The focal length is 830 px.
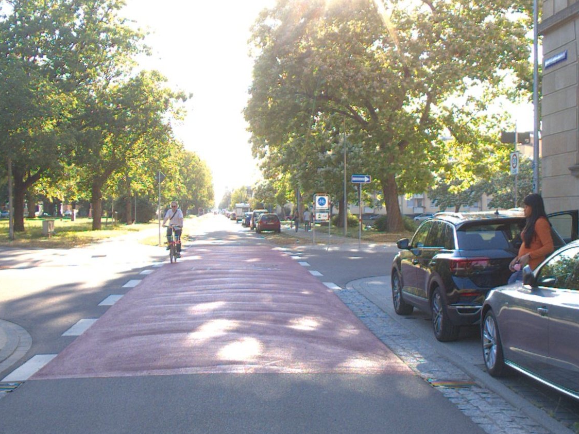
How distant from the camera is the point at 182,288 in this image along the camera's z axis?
16.6 metres

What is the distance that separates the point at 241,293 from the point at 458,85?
1208 inches

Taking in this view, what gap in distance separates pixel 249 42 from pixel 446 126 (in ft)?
42.5

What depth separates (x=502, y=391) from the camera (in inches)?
297

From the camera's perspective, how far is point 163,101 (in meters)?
46.2

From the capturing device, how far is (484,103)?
44146mm

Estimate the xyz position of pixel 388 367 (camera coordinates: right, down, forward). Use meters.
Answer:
(1.03, 1.49, 8.69)

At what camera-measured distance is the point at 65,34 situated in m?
39.6

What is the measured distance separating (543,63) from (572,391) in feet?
47.2

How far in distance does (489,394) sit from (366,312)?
5935 mm

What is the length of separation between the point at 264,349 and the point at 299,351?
0.41 m

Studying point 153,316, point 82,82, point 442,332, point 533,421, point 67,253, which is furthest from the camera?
point 82,82

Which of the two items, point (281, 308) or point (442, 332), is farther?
point (281, 308)

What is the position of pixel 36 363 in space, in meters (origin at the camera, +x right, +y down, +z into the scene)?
(-2.80, 1.54, 9.22)

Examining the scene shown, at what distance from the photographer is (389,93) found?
3804 cm

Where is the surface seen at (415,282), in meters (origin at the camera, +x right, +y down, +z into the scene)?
(1.82, 0.91, 12.05)

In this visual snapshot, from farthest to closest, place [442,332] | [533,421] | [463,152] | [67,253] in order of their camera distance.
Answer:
[463,152], [67,253], [442,332], [533,421]

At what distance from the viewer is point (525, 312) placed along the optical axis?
7.22 meters

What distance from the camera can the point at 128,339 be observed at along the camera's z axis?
1067 cm

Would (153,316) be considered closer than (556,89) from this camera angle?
Yes

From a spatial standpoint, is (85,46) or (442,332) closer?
(442,332)

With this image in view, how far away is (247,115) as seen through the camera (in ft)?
136

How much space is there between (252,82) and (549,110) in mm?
23708
